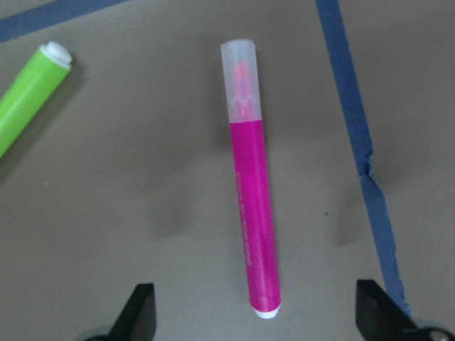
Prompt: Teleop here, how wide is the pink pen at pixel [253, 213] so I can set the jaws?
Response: 1.5 cm

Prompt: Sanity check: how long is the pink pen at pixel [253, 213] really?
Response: 13.2 cm

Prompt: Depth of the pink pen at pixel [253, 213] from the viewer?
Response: 15.6 cm

